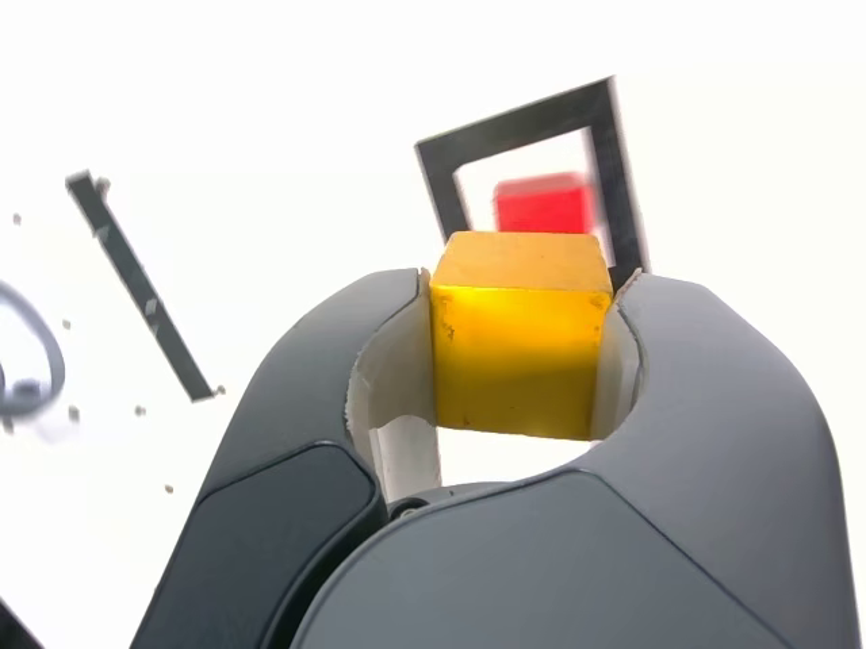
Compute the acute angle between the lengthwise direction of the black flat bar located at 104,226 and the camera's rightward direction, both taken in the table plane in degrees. 71°
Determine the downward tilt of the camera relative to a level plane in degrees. 64°
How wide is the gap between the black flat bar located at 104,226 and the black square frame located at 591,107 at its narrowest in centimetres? 17.4 cm
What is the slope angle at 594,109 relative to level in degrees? 1°
